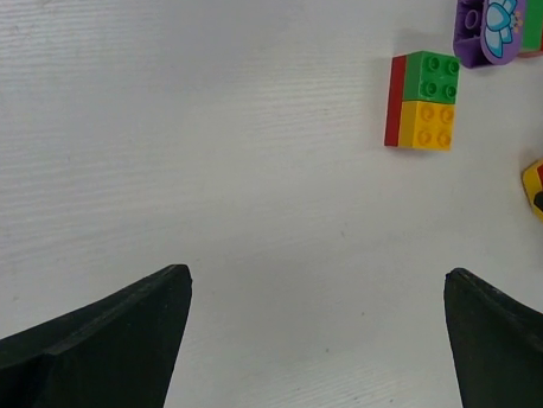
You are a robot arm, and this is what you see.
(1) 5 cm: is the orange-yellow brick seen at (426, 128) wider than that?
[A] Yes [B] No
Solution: B
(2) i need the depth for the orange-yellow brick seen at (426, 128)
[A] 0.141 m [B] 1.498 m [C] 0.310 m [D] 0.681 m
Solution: C
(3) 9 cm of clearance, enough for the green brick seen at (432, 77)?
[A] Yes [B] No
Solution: A
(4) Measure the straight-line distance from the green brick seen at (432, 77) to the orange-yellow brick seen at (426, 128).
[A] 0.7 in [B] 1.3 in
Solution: B
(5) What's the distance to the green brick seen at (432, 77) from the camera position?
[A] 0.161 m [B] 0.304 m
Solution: B
